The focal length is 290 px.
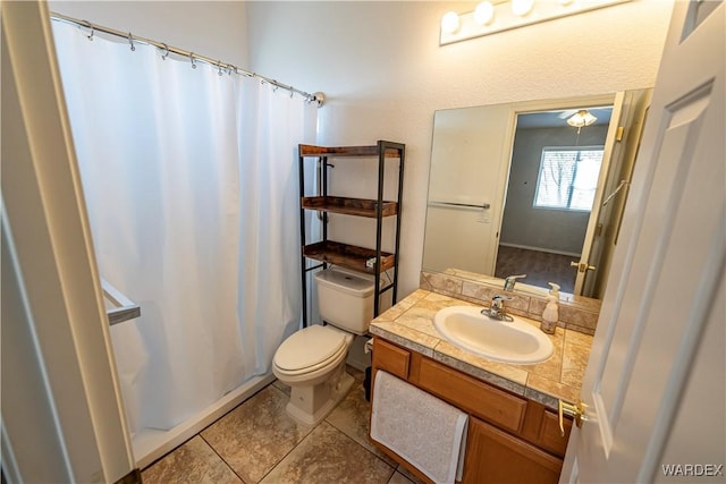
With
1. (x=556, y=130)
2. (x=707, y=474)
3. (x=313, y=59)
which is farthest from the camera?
(x=313, y=59)

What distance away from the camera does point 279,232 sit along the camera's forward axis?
6.28ft

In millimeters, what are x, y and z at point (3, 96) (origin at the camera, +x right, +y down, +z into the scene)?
(-353, -143, 289)

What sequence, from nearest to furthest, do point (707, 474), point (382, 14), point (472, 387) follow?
point (707, 474) → point (472, 387) → point (382, 14)

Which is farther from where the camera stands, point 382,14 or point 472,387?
point 382,14

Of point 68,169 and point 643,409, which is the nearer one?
point 68,169

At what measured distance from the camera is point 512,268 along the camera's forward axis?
1.48 m

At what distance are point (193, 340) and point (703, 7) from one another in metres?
2.05

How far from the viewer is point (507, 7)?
49.5 inches

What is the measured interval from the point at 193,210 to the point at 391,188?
3.51ft

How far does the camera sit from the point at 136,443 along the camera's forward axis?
4.89ft

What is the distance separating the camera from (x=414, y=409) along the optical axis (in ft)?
4.07

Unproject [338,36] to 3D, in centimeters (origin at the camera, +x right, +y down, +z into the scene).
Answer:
(-15, -123, 176)

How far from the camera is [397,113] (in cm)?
166

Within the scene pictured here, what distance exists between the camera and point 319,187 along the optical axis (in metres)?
2.03

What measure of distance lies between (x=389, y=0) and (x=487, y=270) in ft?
4.95

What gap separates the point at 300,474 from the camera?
4.68 ft

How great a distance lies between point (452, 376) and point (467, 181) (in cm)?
95

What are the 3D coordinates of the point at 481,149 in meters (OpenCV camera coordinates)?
(0.60, -0.47, 1.48)

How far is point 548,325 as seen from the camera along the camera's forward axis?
1271mm

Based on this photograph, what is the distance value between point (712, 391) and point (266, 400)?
204 centimetres

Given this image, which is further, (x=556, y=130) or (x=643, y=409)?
(x=556, y=130)

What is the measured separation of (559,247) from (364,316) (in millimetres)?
1076
